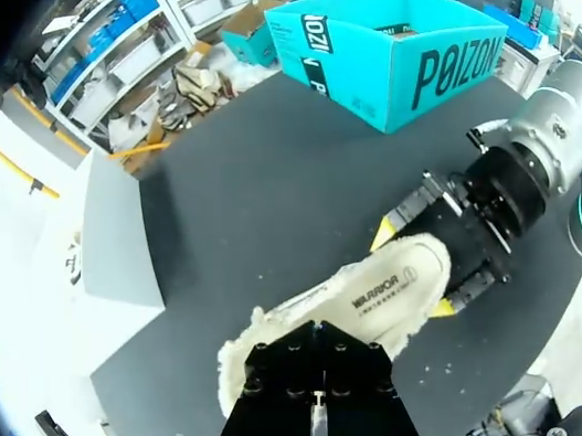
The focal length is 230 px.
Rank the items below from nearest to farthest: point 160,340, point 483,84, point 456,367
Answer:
1. point 456,367
2. point 160,340
3. point 483,84

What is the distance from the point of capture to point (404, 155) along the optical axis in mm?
286

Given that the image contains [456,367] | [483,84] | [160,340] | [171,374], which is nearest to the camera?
[456,367]

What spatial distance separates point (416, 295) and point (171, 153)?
479 mm

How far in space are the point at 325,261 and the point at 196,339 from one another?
0.654 ft

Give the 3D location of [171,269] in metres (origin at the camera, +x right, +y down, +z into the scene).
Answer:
(-0.181, 0.072, 0.312)

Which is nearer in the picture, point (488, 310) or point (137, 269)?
point (488, 310)

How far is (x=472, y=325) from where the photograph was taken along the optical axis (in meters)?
0.181

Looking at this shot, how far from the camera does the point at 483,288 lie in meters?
0.153

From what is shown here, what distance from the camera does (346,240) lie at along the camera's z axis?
262mm

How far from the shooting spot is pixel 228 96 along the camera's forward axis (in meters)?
1.509

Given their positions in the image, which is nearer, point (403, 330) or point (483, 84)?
point (403, 330)

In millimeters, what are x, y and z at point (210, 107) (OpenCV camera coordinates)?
(-594, -800, 1484)

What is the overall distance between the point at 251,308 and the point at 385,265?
160 millimetres

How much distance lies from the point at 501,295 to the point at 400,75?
0.288 m

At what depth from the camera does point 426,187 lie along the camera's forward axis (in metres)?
0.197

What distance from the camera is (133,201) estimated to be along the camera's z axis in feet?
1.205

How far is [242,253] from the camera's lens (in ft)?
0.953

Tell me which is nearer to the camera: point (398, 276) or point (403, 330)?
point (403, 330)

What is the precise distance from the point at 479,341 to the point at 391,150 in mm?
273

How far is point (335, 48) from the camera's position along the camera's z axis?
24.8 centimetres

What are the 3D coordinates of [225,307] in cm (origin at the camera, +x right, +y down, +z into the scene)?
(-8.3, 10.8, 26.7)

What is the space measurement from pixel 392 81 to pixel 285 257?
24.5cm
